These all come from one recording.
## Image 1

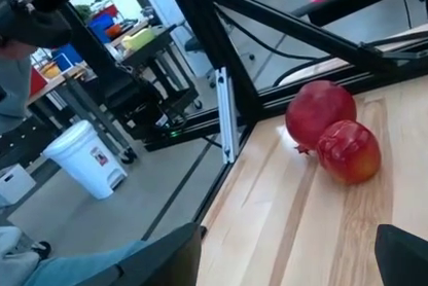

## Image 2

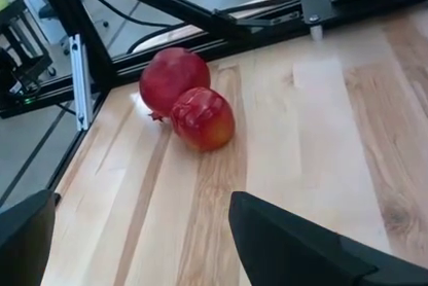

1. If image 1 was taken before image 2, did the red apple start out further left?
No
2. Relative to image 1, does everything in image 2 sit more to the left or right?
Left
